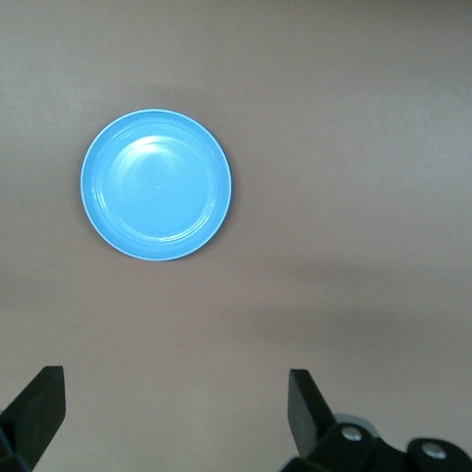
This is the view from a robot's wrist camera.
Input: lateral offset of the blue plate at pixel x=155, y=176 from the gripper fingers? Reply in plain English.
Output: I need to move sideways to line up with the blue plate at pixel x=155, y=176, and the move is 5.2 cm to the left.
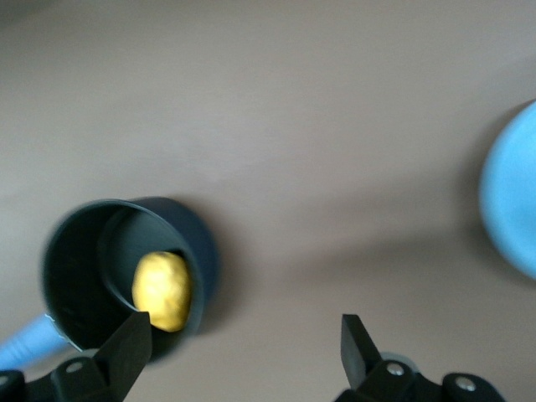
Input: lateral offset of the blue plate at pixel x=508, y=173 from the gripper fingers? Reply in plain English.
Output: I need to move sideways to line up with the blue plate at pixel x=508, y=173, and the move is 24.9 cm to the right.
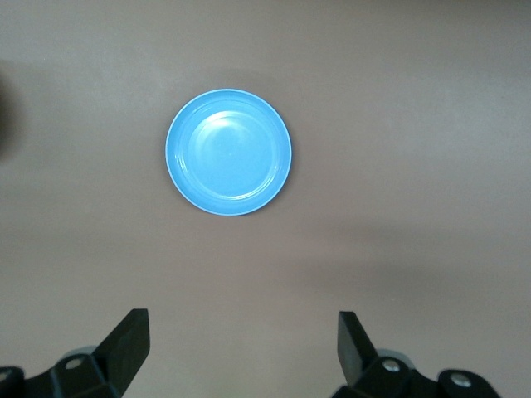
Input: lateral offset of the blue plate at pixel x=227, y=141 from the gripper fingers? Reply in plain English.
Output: I need to move sideways to line up with the blue plate at pixel x=227, y=141, and the move is 5.0 cm to the left.
